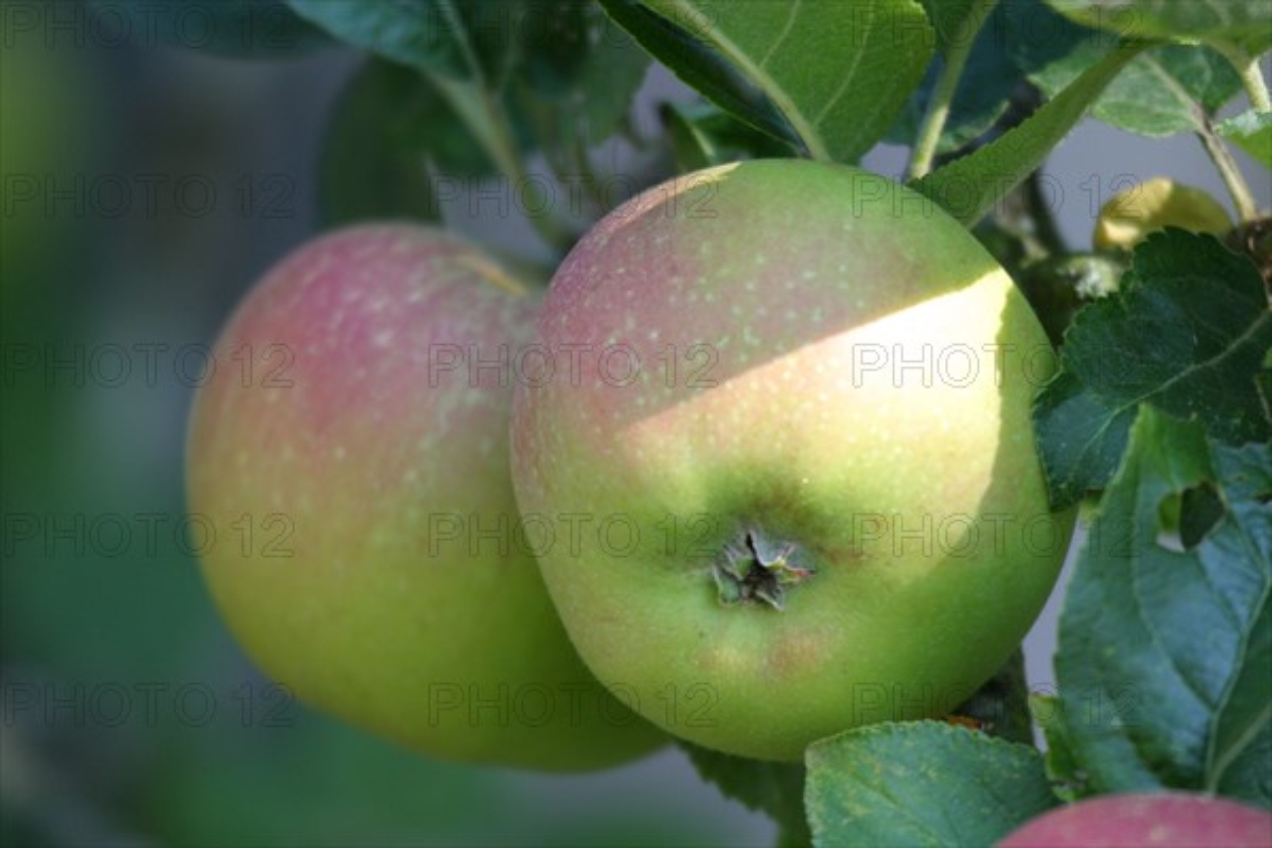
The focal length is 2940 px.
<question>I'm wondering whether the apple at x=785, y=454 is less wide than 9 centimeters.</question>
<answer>yes</answer>
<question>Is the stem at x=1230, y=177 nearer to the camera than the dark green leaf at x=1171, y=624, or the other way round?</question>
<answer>Of the dark green leaf at x=1171, y=624 and the stem at x=1230, y=177, the camera is closer to the dark green leaf.</answer>
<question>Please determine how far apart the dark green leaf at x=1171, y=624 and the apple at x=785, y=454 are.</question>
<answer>Taking depth into account, the dark green leaf at x=1171, y=624 and the apple at x=785, y=454 are 5.1 centimeters apart.</answer>
